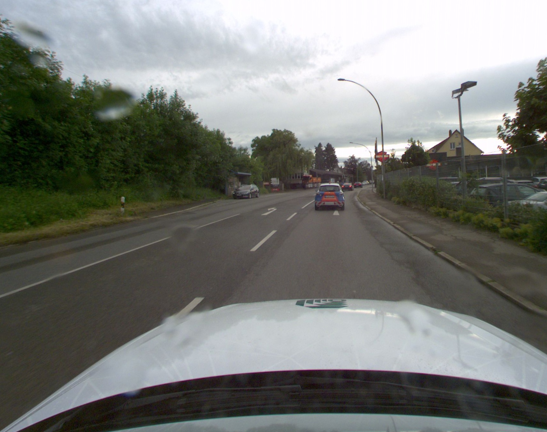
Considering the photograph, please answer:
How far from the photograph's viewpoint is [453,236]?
7.44 metres

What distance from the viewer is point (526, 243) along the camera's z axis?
19.2 ft

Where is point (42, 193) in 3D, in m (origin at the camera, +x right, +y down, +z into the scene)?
(-9.83, -1.06, 15.01)

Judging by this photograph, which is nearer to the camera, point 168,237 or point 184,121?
point 168,237

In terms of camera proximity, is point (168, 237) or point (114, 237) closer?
point (168, 237)

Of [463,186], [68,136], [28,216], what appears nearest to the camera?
[463,186]

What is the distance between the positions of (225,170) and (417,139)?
21.0 meters

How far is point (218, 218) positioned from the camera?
1433cm

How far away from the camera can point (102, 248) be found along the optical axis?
8.54 meters

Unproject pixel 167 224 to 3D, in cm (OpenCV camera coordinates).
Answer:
(-401, 27, 1298)

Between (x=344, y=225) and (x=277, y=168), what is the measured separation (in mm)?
58919

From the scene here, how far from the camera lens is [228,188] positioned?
37674 mm

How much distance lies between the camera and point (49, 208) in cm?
1279

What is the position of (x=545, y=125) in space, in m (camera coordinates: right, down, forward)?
(7.77, -2.50, 7.59)

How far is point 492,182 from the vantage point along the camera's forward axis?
7.85m

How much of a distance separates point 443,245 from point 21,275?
8175 millimetres

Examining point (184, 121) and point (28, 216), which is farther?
point (184, 121)

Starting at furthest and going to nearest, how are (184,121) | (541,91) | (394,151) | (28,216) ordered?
(394,151), (184,121), (28,216), (541,91)

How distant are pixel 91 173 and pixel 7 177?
4545mm

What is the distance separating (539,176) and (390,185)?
17418 millimetres

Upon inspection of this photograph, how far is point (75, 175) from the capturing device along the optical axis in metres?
16.4

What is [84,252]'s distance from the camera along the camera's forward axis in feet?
26.5

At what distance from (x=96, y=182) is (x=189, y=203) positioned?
26.7ft
